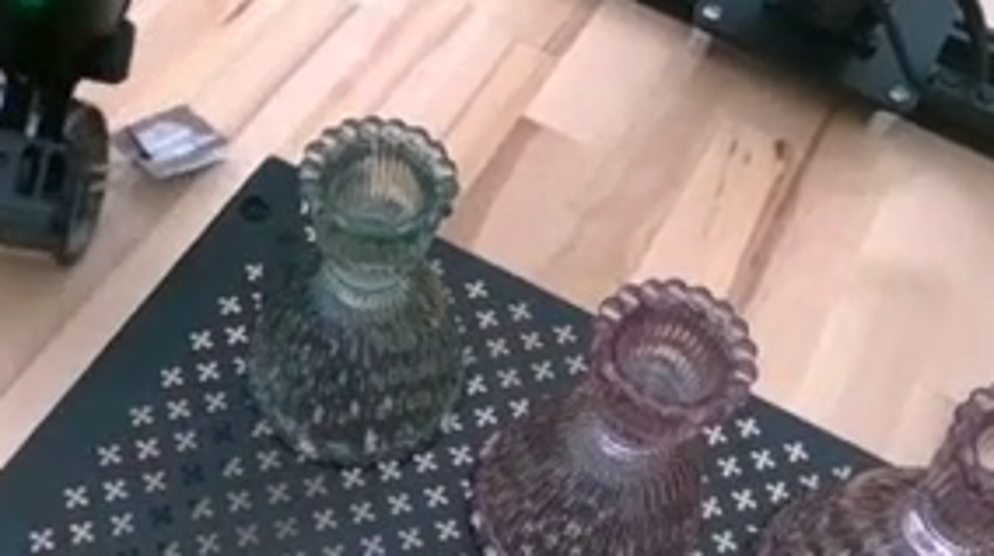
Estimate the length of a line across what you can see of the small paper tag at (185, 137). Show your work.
True size: about 4.4 cm
Edge pixels: (133, 158), (214, 127)
Size in pixels = sqrt((214 - 133)^2 + (158 - 127)^2) = 87 px
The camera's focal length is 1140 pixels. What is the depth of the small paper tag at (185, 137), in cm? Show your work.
Depth = focal length * true size / size in pixels = 1140 * 4.4 / 87 = 57.7 cm
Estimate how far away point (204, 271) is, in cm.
36.5
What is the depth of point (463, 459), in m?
0.34
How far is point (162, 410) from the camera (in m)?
0.34
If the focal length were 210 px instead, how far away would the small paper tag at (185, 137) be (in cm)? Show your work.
Depth = focal length * true size / size in pixels = 210 * 4.4 / 87 = 10.6 cm
